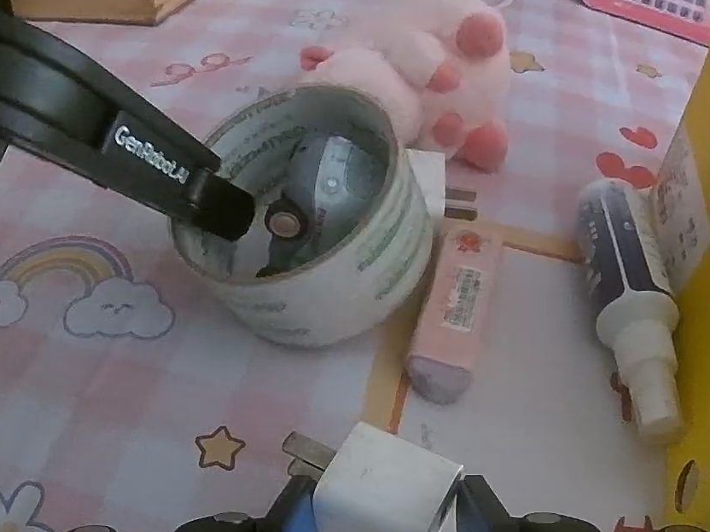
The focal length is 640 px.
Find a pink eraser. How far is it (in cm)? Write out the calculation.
Position in the image: (449, 335)
Endpoints: (425, 304), (484, 320)
Size in pixels = sqrt((484 - 425)**2 + (320 - 304)**2) = 61 px
Real size ~ 2.1 cm
Depth = focal length * real size / size in pixels = 640 * 2.1 / 61 = 22.0 cm
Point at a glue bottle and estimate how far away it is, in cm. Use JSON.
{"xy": [625, 269], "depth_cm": 22.6}
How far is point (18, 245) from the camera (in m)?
0.249
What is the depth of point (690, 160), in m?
0.251
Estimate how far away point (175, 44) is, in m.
0.373
